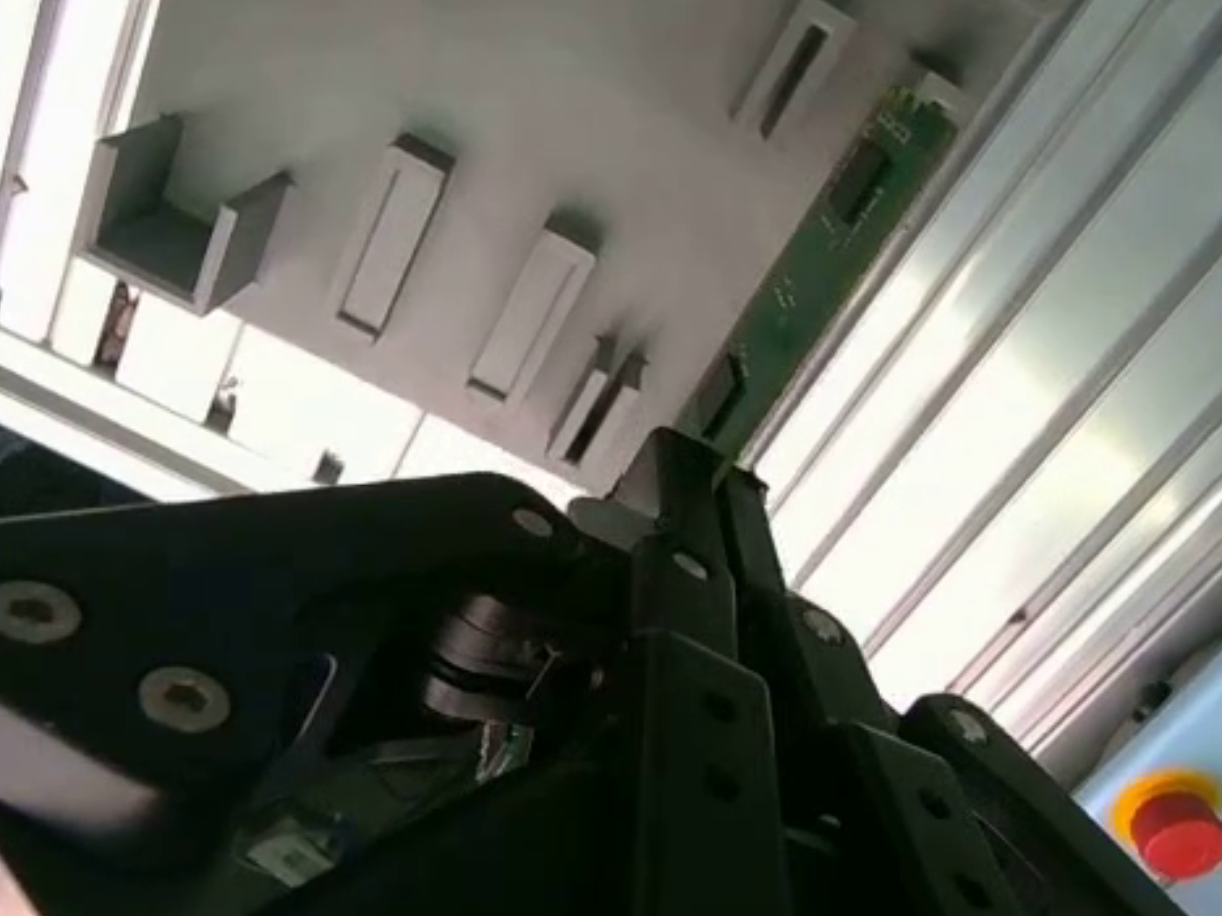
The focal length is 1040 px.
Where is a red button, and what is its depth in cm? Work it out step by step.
Location: (1184, 841)
Edge pixels: (1152, 800), (1206, 873)
Apparent size = sqrt((1206 - 1152)^2 + (873 - 800)^2) = 91 px
Real size ≈ 3.0 cm
Distance = focal length * real size / apparent size = 1040 * 3.0 / 91 = 34.3 cm
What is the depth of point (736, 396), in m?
0.165
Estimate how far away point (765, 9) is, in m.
0.271
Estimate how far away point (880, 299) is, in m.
0.316
